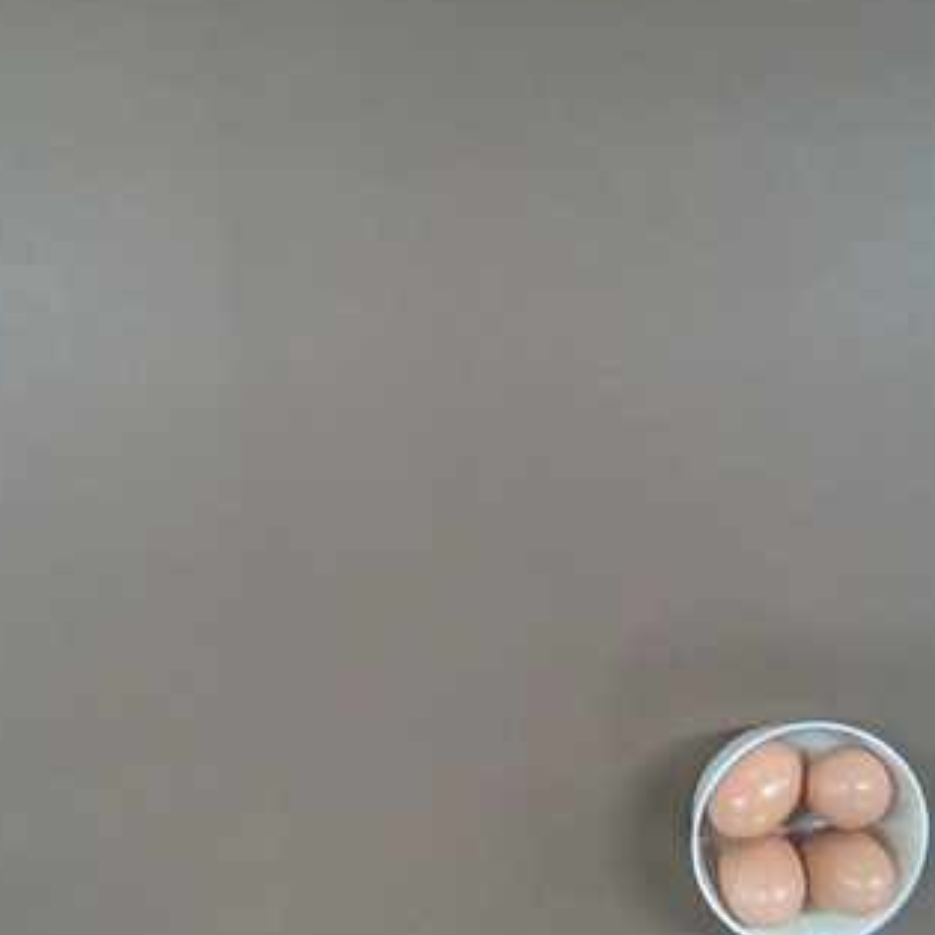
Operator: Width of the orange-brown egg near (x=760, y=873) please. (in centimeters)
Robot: 4.0 cm
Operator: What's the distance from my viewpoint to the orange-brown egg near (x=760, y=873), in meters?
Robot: 0.565 m
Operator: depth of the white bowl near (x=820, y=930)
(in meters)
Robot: 0.580 m
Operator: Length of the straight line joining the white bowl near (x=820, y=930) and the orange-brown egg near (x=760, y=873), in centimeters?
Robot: 5.0 cm
